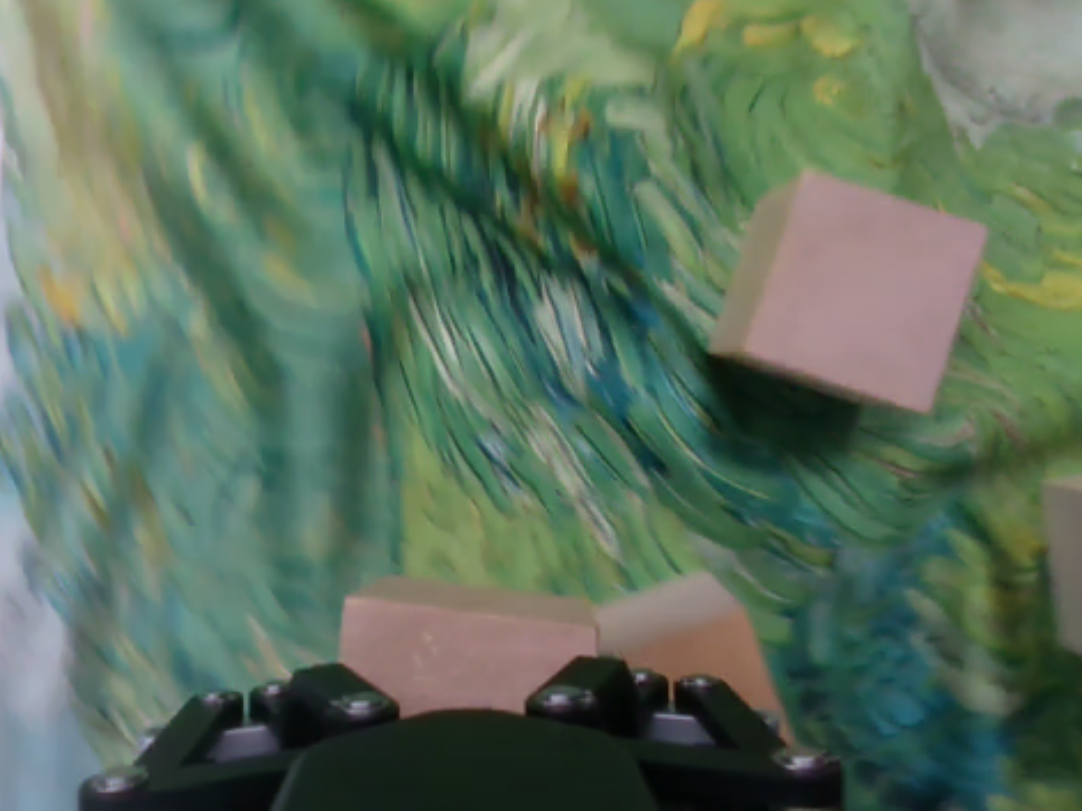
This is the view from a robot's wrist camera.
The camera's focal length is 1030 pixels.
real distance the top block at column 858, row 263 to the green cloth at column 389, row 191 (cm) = 16
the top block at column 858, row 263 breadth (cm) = 7
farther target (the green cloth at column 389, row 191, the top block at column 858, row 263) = green cloth
